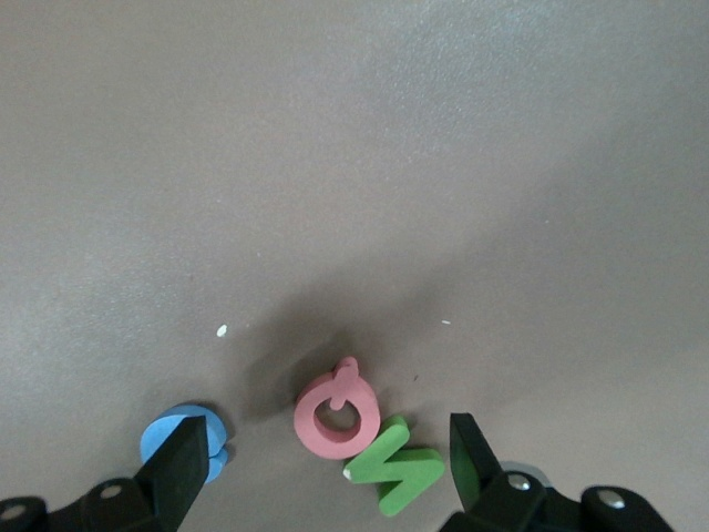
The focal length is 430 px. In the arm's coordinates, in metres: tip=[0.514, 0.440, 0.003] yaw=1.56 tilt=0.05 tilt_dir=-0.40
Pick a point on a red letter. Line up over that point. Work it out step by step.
Red letter: at (335, 413)
Going straight down, the gripper lands at: (330, 414)
Offset right in the picture ≈ 0.002 m
Offset up in the picture ≈ 0.000 m
Picture right, in the arm's axes = (cos(yaw), sin(yaw)) = (cos(1.56), sin(1.56)) = (0.011, 1.000)
Picture up, in the arm's axes = (-sin(yaw), cos(yaw)) = (-1.000, 0.011)
Move = offset right * picture right + offset up * picture up = 0.002 * (0.011, 1.000) + 0.000 * (-1.000, 0.011) = (0.000, 0.002) m
Target = tip + move = (0.514, 0.440) + (0.000, 0.002) = (0.514, 0.442) m
Distance to move = sqrt(0.000^2 + 0.002^2) = 0.002 m
Lined up already (within 0.02 m)? 0.002 < 0.02, so yes
